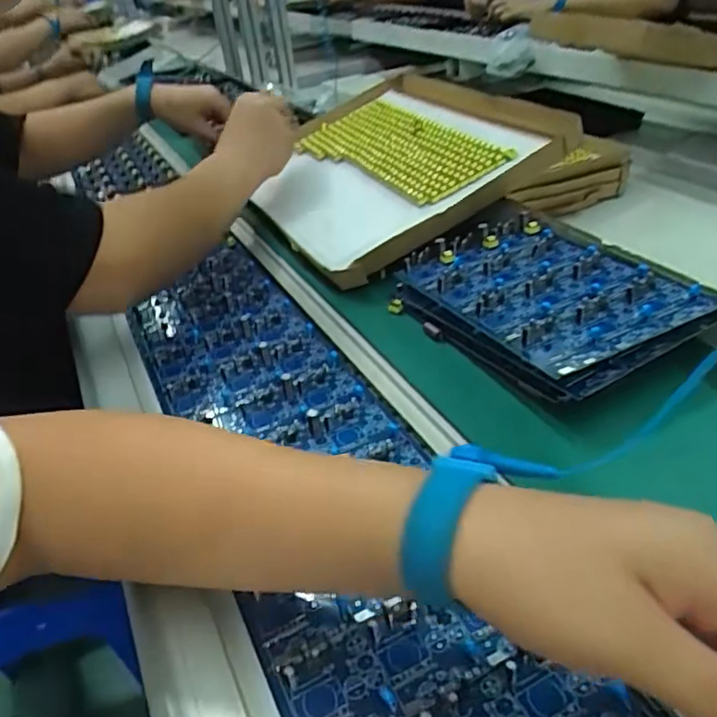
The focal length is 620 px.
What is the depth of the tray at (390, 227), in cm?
69.0
